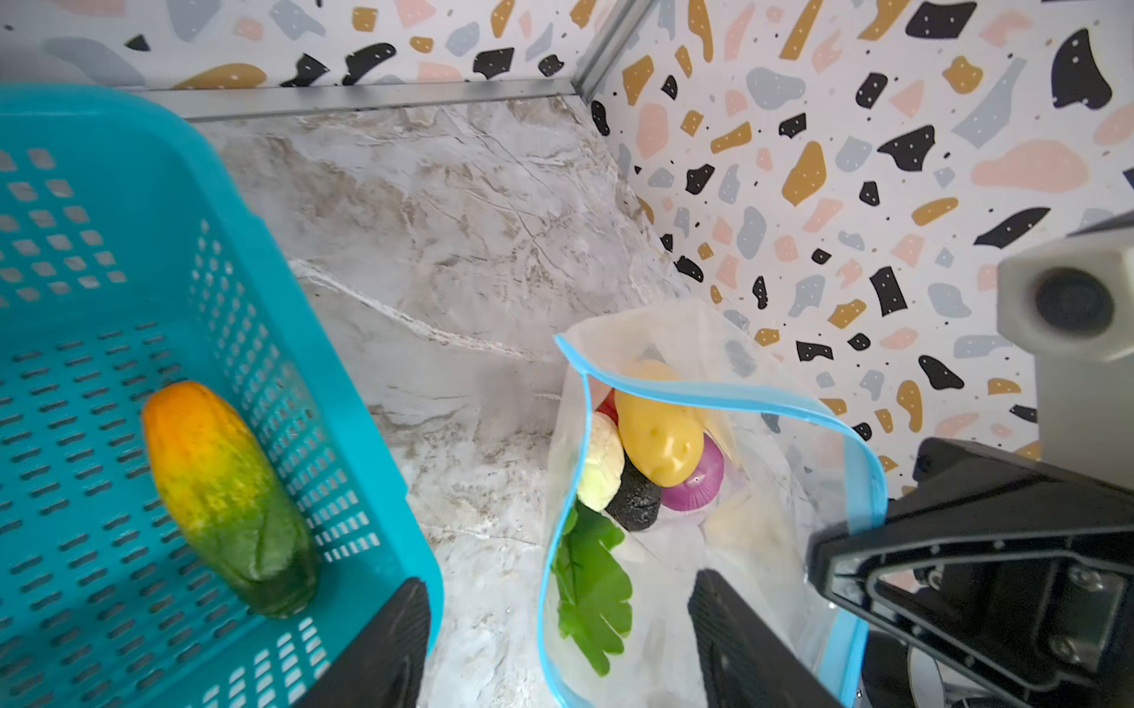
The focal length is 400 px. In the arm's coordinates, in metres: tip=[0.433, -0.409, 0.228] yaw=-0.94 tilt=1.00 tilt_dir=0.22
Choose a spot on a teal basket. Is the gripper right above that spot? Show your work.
Teal basket: at (123, 154)
Where the gripper would land: (384, 578)
Gap right in the picture ≈ -0.151 m
Gap up in the picture ≈ 0.162 m
Picture right, in the arm's axes = (cos(yaw), sin(yaw)) = (cos(-0.94), sin(-0.94)) = (0.590, -0.808)
Picture up, in the arm's axes = (-sin(yaw), cos(yaw)) = (0.808, 0.590)
Move = gap right * picture right + gap up * picture up = -0.151 * (0.590, -0.808) + 0.162 * (0.808, 0.590) = (0.042, 0.218) m
Target = tip + move = (0.433, -0.409) + (0.042, 0.218) = (0.475, -0.191) m
Length of the move = sqrt(0.042^2 + 0.218^2) = 0.222 m
Lined up (within 0.02 m)? 0.222 >= 0.02, so no
